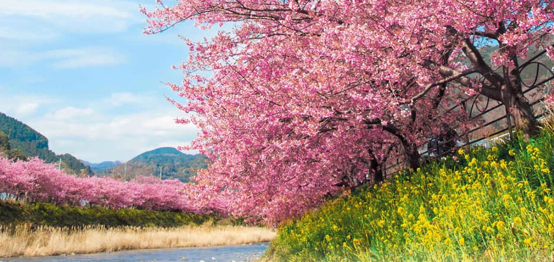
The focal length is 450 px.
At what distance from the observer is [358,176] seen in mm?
12857

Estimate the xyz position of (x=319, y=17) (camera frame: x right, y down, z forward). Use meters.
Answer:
(0.77, -2.08, 8.11)

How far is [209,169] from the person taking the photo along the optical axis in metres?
10.0

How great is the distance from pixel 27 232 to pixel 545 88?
2260 cm

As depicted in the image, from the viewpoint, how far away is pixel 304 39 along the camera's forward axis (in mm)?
8764

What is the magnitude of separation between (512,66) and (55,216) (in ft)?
93.1

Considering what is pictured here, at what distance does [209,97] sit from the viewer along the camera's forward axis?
9827 millimetres

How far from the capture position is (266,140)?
8.30m

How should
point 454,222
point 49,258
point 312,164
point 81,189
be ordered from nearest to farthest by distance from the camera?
point 454,222 < point 312,164 < point 49,258 < point 81,189

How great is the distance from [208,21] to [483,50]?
6.02 m

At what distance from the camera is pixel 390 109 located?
7.01 meters

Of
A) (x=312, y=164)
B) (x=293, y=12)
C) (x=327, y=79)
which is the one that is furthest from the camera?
(x=312, y=164)

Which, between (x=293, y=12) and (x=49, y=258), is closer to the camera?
(x=293, y=12)

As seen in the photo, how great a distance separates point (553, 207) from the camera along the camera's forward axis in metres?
4.31

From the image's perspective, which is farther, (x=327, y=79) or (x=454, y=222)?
(x=327, y=79)

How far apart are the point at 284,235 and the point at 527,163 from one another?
18.2ft

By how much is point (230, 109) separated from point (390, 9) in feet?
11.3

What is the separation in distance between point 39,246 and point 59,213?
955cm

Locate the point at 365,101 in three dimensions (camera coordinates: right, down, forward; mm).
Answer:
(1425, -472, 7227)

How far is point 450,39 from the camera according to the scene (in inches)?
282

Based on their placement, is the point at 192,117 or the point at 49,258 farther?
the point at 49,258

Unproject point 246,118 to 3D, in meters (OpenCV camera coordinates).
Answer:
(-0.54, -0.22, 7.96)

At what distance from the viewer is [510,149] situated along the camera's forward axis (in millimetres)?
6237
